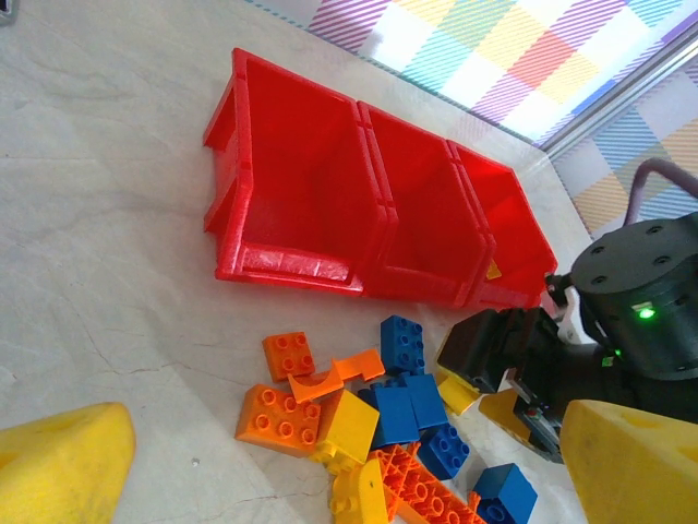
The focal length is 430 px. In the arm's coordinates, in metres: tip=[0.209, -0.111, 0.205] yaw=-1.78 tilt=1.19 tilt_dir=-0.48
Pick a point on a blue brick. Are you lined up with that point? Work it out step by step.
Blue brick: at (507, 502)
Spot straight below the gripper: (139, 521)
Gap right in the image ≈ 0.253 m
Gap up in the image ≈ 0.022 m
Image right, in the arm's axes = (cos(yaw), sin(yaw)) = (cos(-1.78), sin(-1.78)) = (-0.208, -0.978)
Image up, in the arm's axes = (-sin(yaw), cos(yaw)) = (0.978, -0.208)
Move = gap right * image right + gap up * image up = 0.253 * (-0.208, -0.978) + 0.022 * (0.978, -0.208) = (-0.031, -0.252) m
Goal = tip + move = (0.209, -0.111) + (-0.031, -0.252) = (0.178, -0.363) m
Distance to move = sqrt((-0.031)^2 + (-0.252)^2) = 0.254 m
Lined up (within 0.02 m)? 0.254 >= 0.02, so no
